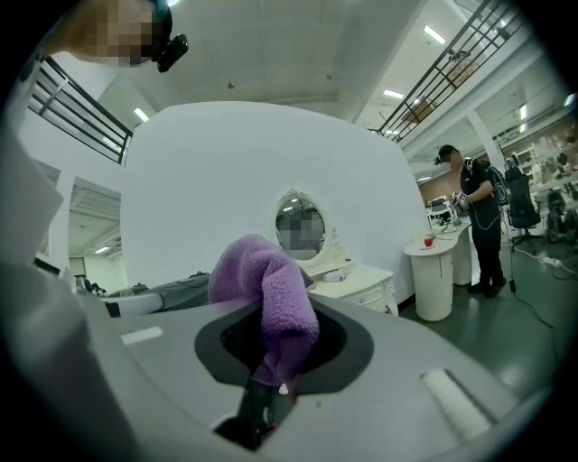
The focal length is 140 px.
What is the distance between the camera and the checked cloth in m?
checked cloth not found
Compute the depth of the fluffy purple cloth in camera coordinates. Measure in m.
0.08 m
